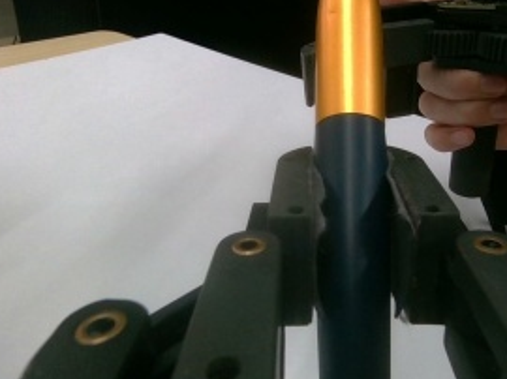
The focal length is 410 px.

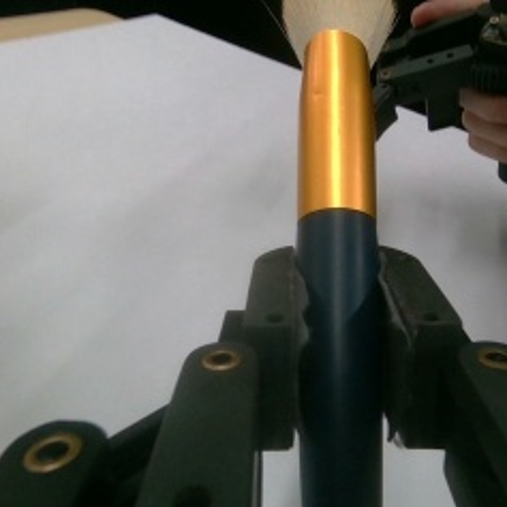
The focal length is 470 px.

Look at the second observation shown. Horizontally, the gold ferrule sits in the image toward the right.
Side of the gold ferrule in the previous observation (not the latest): right.
